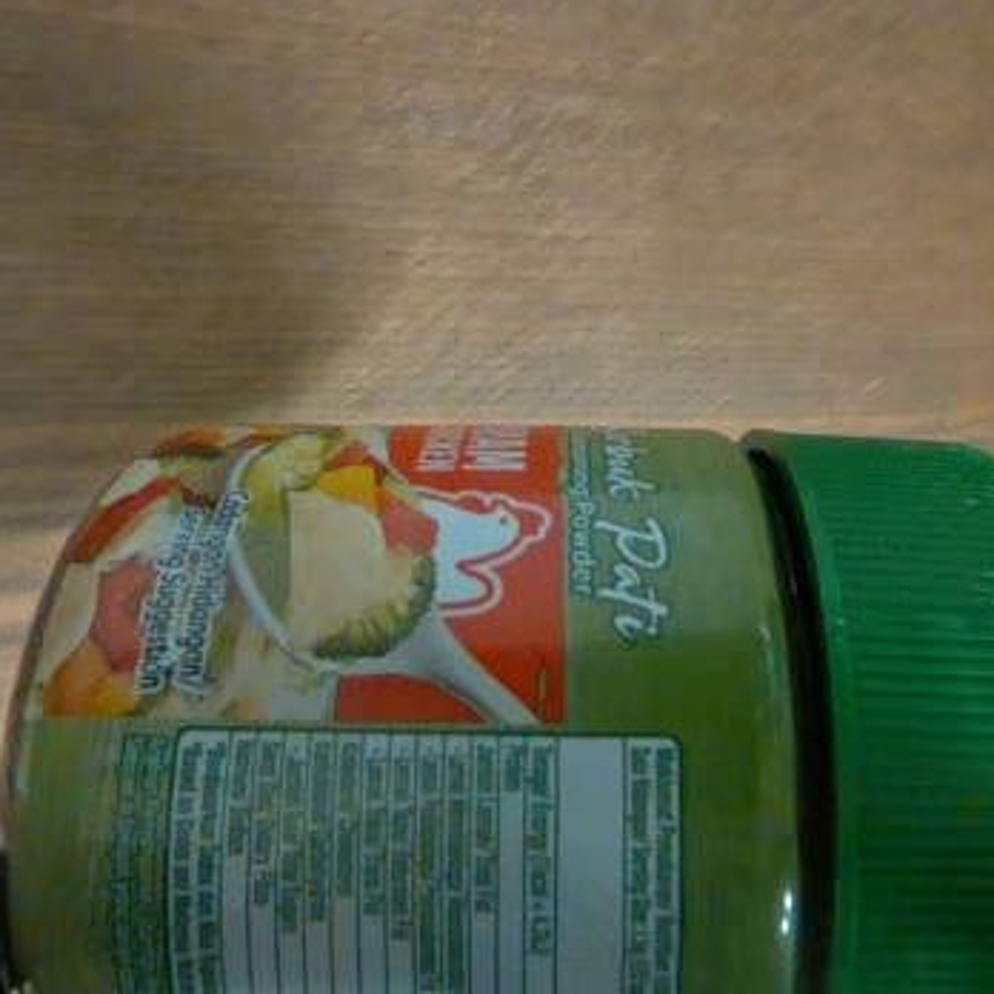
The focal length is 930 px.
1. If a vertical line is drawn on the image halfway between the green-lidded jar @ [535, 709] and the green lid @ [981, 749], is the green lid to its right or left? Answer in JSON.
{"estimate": "right"}
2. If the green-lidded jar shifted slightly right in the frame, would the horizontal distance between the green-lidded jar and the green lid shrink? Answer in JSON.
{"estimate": "yes"}
